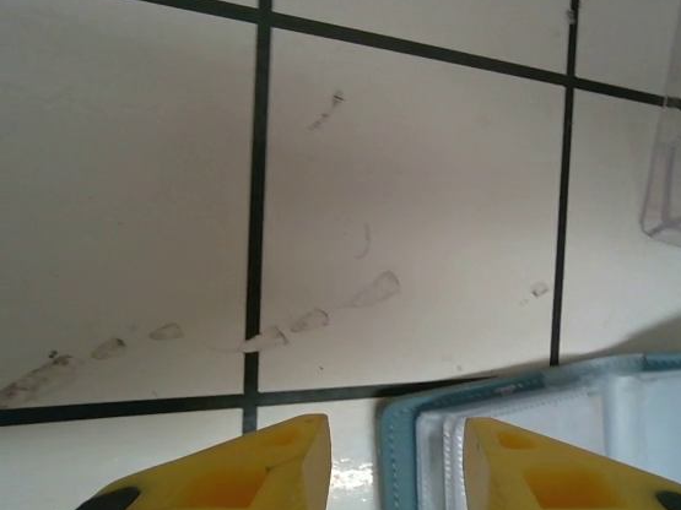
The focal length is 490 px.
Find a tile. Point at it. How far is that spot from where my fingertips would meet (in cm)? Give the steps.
Where the fingertips would meet: pixel (397, 439), depth ≈ 9.4 cm
Tile: pixel (126, 95), depth ≈ 11.4 cm
Ahead = object depth - fingertip depth = 11.4 - 9.4 = 2.0 cm
Right of the fingertips ≈ -6.4 cm
Down from the fingertips ≈ -7.4 cm
Total distance = √(ahead² + right² + down²) = √(2.0² + (-6.4)² + (-7.4)²) = 10.0 cm
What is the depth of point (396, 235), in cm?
14.2
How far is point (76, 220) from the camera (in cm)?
11.2
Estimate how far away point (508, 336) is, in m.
0.158
